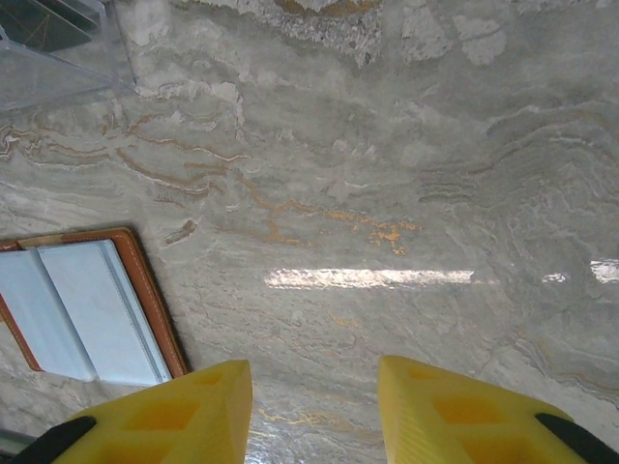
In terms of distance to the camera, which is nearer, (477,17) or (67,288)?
(477,17)

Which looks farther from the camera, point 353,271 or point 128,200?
point 128,200

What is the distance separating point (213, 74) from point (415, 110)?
0.079m

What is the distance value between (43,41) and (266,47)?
0.328ft

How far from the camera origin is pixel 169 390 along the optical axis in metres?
0.074

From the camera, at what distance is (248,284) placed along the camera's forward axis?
183 millimetres

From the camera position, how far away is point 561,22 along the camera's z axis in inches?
4.07

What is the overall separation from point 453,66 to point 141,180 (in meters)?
0.145

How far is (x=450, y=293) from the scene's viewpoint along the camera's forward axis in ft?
0.479

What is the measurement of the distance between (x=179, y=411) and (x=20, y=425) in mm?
414

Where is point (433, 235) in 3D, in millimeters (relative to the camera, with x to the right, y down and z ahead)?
(45, 1, 140)

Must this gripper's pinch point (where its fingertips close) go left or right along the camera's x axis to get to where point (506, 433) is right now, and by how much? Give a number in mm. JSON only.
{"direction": "right", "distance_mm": 29}

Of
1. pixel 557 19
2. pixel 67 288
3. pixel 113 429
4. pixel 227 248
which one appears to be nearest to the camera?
pixel 113 429

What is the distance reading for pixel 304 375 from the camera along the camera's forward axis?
193 millimetres

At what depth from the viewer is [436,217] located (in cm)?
13.7

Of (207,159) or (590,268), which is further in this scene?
(207,159)

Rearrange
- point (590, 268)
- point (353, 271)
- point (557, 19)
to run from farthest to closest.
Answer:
point (353, 271) > point (590, 268) > point (557, 19)

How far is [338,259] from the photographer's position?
0.521 feet

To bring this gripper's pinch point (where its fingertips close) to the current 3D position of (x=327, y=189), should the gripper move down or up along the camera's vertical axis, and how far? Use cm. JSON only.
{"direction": "up", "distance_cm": 5.2}

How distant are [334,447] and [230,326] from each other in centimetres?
8.8

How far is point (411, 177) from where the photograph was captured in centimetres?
13.5

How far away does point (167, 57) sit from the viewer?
5.98 inches

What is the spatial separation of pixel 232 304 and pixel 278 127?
3.71 inches

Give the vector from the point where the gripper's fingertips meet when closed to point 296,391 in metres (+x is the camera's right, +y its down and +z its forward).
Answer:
(-0.009, 0.049, 0.106)

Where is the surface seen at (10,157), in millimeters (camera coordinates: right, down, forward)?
(-171, -43, 213)

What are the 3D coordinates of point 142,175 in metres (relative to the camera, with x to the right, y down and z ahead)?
(-0.081, -0.027, 0.181)

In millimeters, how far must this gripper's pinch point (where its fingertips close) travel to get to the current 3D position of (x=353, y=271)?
70
